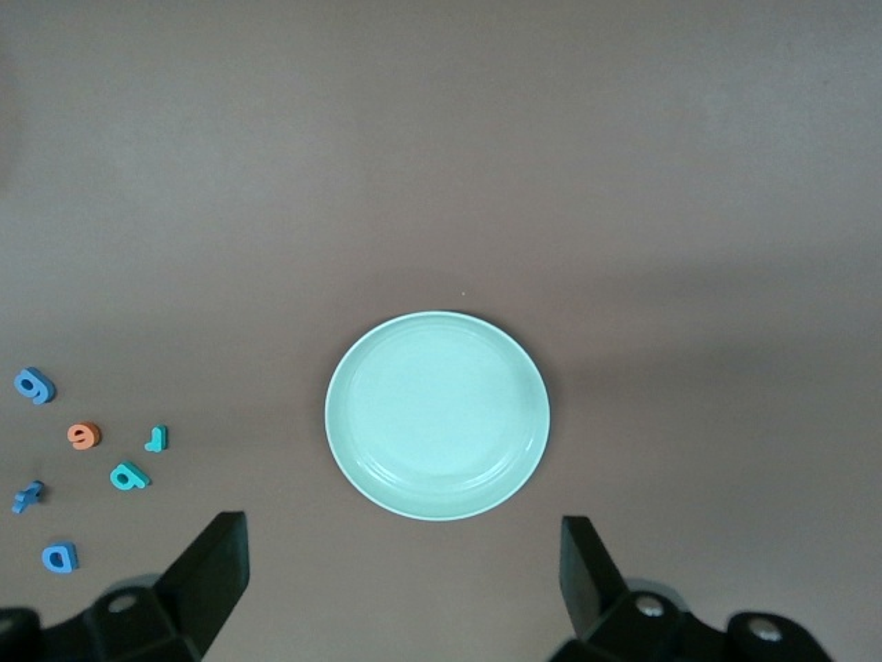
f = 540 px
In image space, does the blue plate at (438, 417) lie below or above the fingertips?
above
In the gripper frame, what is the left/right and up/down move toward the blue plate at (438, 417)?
0.9 cm to the right, 5.6 cm down
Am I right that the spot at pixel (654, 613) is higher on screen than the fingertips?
no
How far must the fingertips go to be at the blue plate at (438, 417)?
33.0 cm
